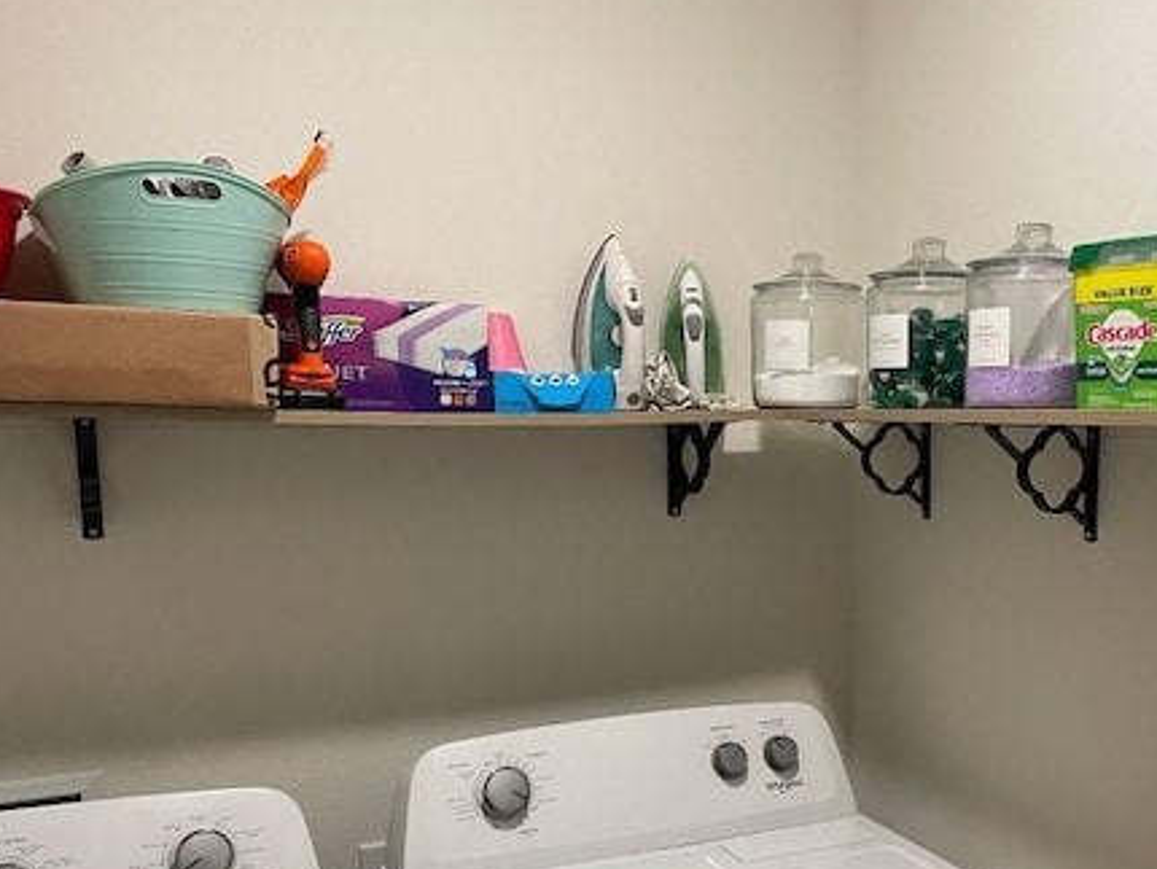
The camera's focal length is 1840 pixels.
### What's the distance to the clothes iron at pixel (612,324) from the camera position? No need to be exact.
3.0 m

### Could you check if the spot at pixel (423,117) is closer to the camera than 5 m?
yes

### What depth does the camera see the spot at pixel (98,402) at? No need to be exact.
2.4 m

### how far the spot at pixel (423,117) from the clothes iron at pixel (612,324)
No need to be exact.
0.4 m

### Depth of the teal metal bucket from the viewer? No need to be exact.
2.4 m

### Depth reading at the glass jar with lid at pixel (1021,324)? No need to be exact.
2.7 m

